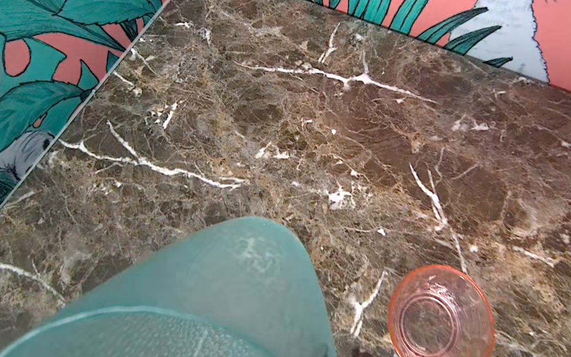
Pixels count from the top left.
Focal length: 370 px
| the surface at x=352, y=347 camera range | 386mm |
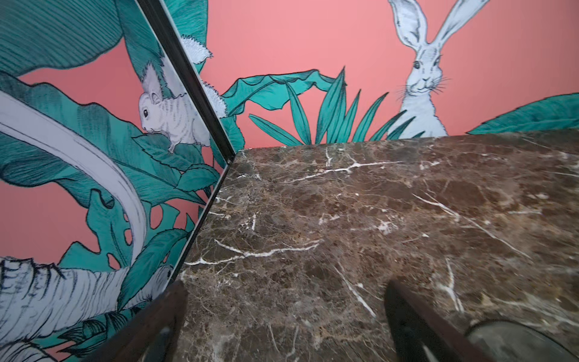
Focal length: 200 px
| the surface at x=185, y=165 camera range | 520mm |
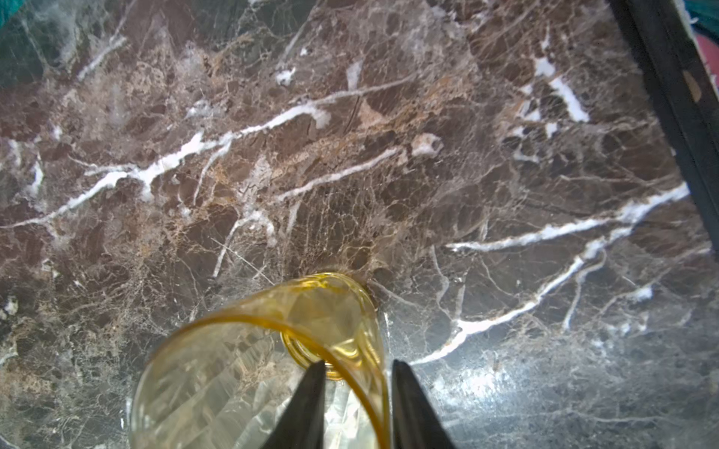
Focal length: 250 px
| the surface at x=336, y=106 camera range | 150mm |
